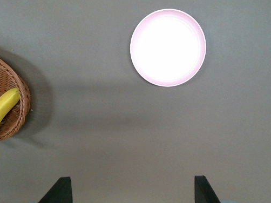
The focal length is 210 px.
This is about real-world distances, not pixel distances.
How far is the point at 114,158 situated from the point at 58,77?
0.958 ft

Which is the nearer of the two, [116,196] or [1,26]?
[1,26]

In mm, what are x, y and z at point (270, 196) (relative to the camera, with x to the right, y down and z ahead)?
(420, 295, 618)

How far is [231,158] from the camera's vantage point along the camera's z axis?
60.6 cm

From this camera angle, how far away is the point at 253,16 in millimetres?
521

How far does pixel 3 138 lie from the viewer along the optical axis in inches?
23.61

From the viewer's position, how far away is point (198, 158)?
0.617 m

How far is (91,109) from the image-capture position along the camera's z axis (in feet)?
2.038

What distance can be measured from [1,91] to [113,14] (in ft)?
1.279

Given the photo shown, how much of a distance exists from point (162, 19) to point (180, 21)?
0.045 meters

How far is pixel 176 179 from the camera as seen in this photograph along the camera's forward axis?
25.16 inches

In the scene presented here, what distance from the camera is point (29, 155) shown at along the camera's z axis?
67.6 cm

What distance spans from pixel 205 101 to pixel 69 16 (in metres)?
0.440

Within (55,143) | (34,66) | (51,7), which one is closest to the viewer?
(51,7)

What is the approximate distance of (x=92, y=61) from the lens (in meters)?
0.592

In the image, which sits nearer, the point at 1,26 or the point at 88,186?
the point at 1,26

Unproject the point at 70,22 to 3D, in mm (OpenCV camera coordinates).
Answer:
(-177, -214, 577)

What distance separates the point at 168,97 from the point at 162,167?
22.0cm

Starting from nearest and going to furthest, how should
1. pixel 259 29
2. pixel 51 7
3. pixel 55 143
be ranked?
pixel 259 29
pixel 51 7
pixel 55 143

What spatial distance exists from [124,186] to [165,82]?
355 mm

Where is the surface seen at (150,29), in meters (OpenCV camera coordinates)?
(0.039, -0.187, 0.546)

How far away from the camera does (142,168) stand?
643mm

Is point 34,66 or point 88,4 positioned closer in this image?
point 88,4
